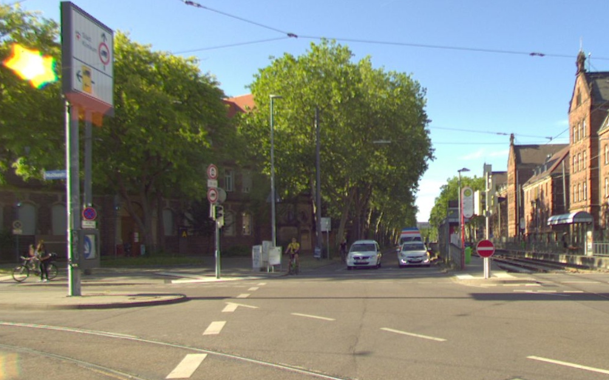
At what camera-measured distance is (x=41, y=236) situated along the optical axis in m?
53.7

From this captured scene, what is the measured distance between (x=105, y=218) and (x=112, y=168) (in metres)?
24.6

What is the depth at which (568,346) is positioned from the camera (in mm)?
7922

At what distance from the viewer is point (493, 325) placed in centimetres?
1032

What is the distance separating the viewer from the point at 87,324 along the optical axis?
12.2 meters

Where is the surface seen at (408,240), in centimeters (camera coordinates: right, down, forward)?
(756, 355, 4284)

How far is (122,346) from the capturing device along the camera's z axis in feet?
31.0

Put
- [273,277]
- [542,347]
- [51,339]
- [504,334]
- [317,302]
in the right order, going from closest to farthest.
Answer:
[542,347] → [504,334] → [51,339] → [317,302] → [273,277]

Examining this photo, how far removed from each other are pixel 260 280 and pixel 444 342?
2017 cm

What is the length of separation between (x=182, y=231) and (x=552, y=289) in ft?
166

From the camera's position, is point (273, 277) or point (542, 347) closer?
point (542, 347)

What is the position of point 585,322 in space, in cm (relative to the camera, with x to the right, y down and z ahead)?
(506, 230, 1029)

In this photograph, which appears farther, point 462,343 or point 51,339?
point 51,339

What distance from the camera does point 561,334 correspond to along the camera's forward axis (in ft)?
29.3

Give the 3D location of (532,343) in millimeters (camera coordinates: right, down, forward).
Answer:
(3231, 2113, 8156)

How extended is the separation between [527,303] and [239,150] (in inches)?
1101

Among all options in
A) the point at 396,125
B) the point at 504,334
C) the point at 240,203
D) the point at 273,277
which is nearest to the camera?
the point at 504,334

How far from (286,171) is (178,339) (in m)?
34.1

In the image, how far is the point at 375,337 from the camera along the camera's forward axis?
9.08 metres

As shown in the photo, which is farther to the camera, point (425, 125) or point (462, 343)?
point (425, 125)

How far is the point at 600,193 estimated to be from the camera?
225ft

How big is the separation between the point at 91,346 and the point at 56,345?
2.47 ft

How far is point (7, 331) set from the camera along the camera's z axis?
39.9ft
